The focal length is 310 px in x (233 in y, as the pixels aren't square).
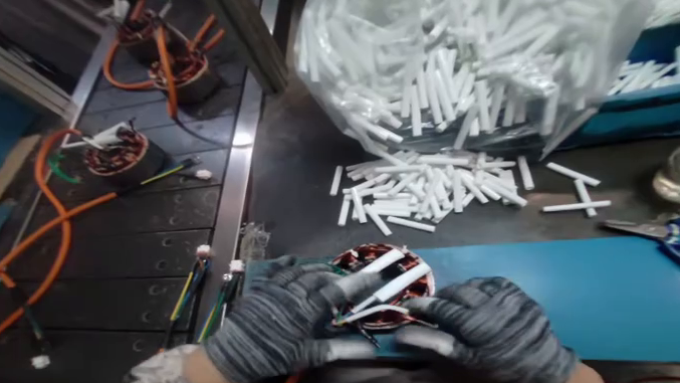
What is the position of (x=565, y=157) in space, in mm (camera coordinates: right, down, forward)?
(280, -49, 423)

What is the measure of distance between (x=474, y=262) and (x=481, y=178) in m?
0.14

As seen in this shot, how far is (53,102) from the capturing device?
2.621 ft

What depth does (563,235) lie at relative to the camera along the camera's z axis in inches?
13.78

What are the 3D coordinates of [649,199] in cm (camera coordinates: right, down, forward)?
(34.3, 1.4, 36.2)

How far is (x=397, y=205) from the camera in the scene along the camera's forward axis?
41.0 cm

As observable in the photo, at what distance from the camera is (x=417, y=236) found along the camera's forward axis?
1.256ft

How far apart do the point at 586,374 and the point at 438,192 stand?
0.27 metres

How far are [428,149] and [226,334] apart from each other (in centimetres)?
33.3

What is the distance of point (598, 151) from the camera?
1.395 feet

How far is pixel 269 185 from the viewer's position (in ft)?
1.66

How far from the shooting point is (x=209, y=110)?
672 millimetres

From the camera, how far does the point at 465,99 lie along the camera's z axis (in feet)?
1.20

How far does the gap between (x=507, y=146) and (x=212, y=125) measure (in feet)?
1.64

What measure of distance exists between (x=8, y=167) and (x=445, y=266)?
0.94 m

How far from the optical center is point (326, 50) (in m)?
0.34

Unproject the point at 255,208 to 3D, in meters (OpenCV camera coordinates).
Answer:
(-0.130, 0.037, 0.487)
